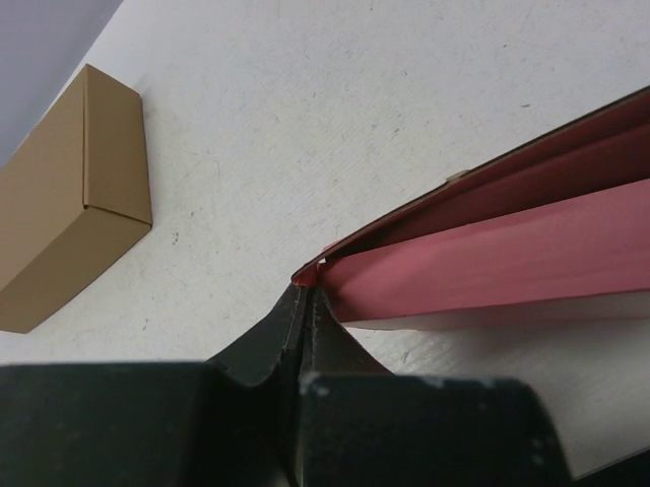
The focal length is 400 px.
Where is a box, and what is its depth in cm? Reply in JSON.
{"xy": [75, 202], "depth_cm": 33.0}
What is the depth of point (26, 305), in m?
0.414
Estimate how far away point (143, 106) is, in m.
0.437
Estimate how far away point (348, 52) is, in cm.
27.1
